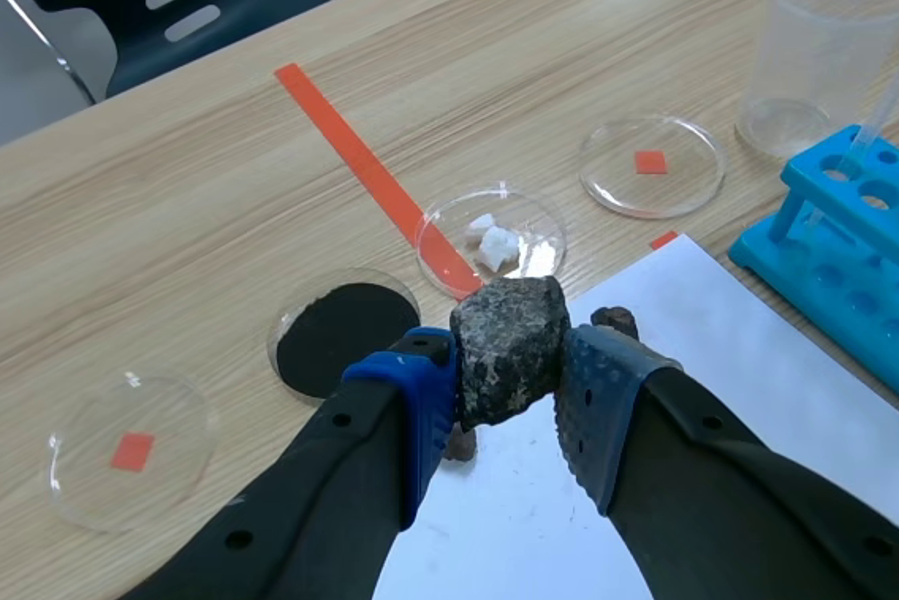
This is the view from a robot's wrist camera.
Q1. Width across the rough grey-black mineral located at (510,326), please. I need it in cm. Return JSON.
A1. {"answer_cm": 2.5}

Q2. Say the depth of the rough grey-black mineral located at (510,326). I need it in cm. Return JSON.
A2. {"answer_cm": 14.3}

